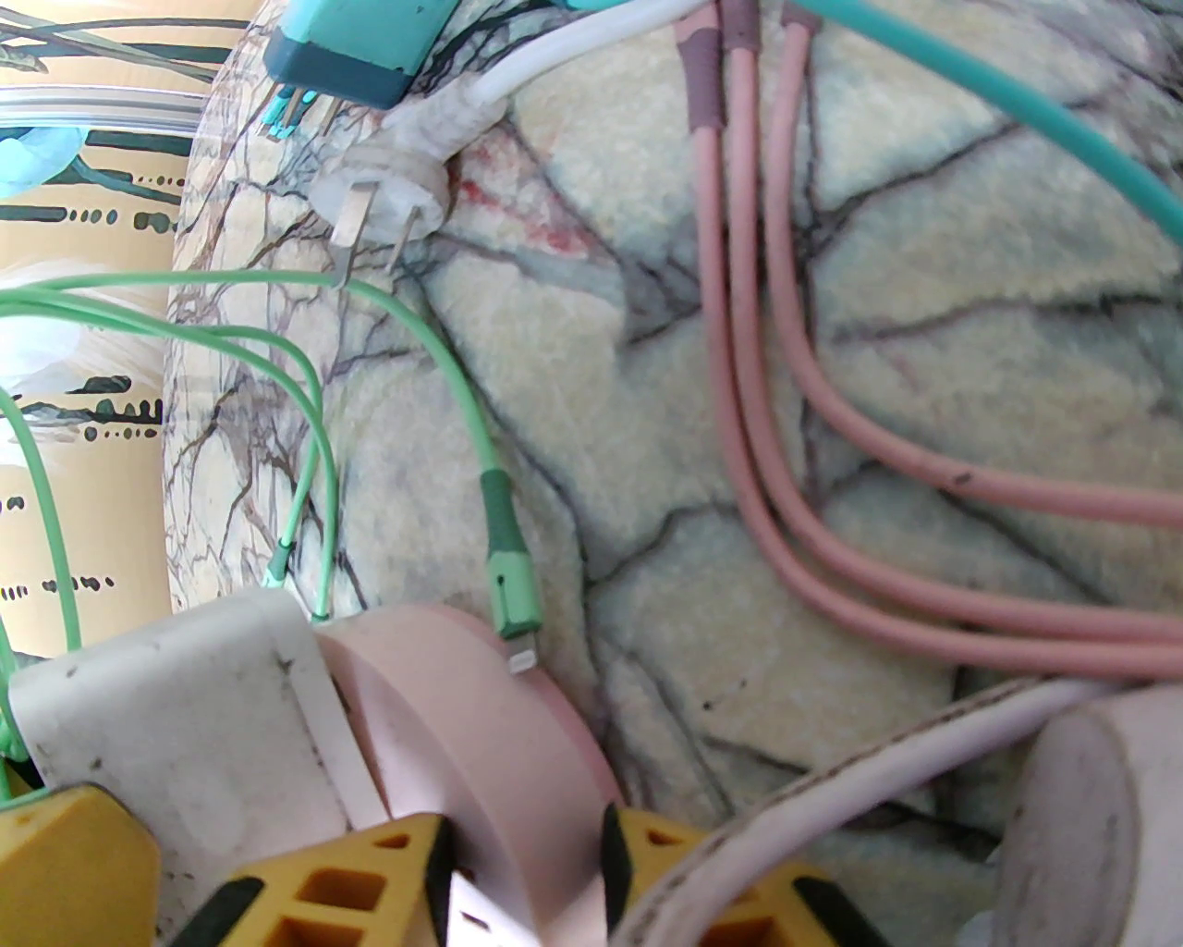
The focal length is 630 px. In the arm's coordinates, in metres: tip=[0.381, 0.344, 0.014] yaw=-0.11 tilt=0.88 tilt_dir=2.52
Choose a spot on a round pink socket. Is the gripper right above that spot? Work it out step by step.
Round pink socket: at (480, 702)
Going straight down, the gripper lands at: (548, 788)
Error right in the picture ≈ -0.014 m
Error up in the picture ≈ 0.012 m
Picture right, in the arm's axes = (cos(yaw), sin(yaw)) = (cos(-0.11), sin(-0.11)) = (0.994, -0.110)
Picture up, in the arm's axes = (-sin(yaw), cos(yaw)) = (0.110, 0.994)
Move = error right × picture right + error up × picture up = -0.014 × (0.994, -0.110) + 0.012 × (0.110, 0.994) = (-0.013, 0.013) m
New position = tip + move = (0.381, 0.344) + (-0.013, 0.013) = (0.368, 0.357) m
Length of the move = √((-0.013)² + 0.013²) = 0.018 m
Lined up (within 0.02 m)? 0.018 < 0.02, so yes
